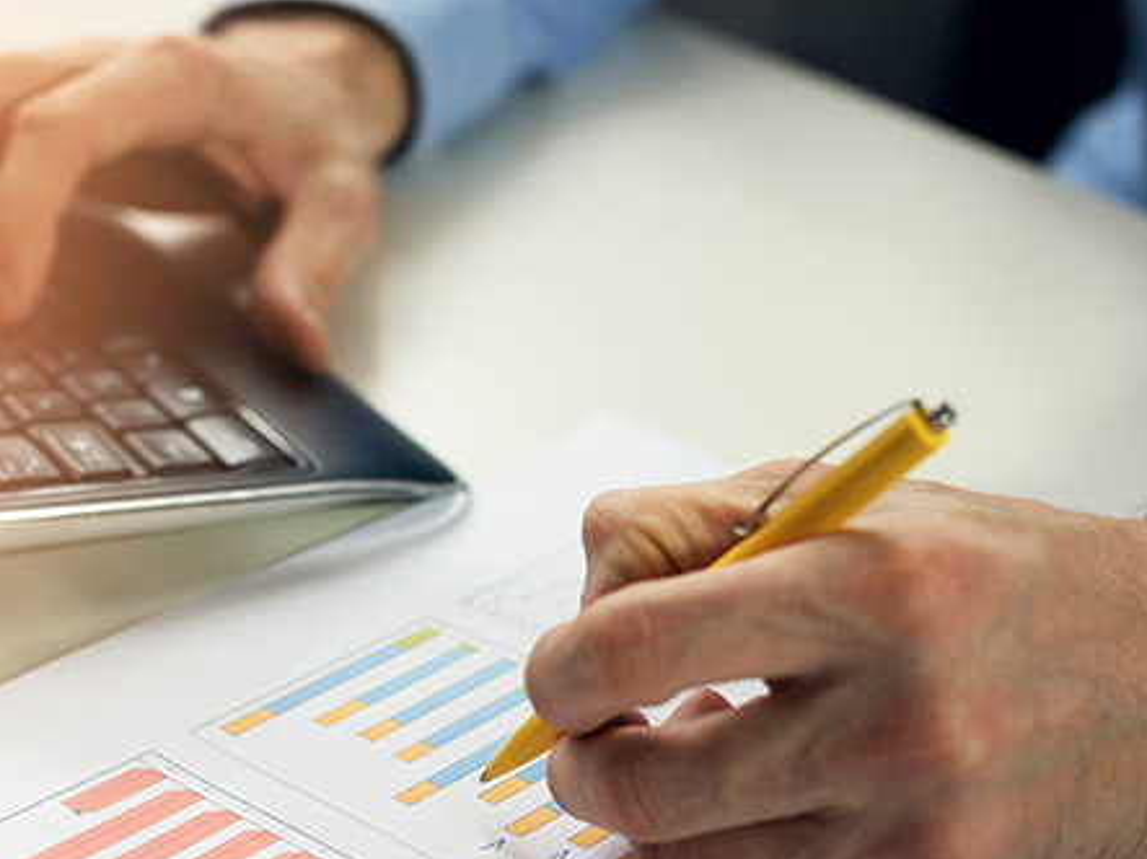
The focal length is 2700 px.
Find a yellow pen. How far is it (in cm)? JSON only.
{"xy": [788, 526], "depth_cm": 53.8}
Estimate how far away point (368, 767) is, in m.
0.609
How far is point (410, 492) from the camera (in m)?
0.715
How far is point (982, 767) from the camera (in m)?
0.540
